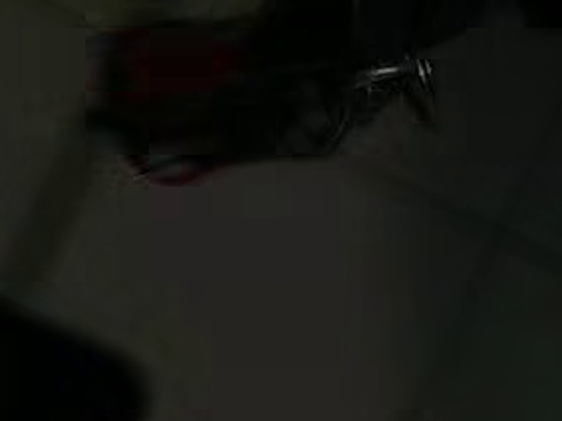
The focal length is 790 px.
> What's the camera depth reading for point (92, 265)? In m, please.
0.681 metres
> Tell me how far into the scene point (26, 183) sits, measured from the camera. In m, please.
0.667 metres
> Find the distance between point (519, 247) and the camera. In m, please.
0.694 metres
